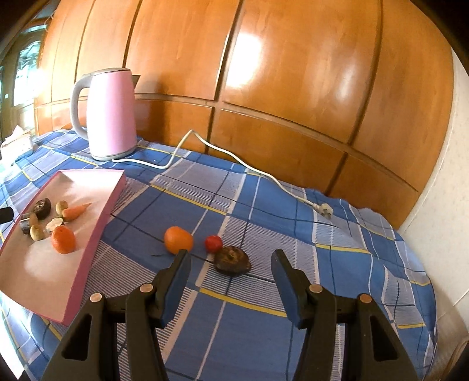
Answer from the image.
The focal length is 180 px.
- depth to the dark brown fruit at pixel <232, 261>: 21.7cm
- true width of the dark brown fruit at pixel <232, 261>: 4.5cm
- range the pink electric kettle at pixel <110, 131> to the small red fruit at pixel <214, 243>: 37.3cm
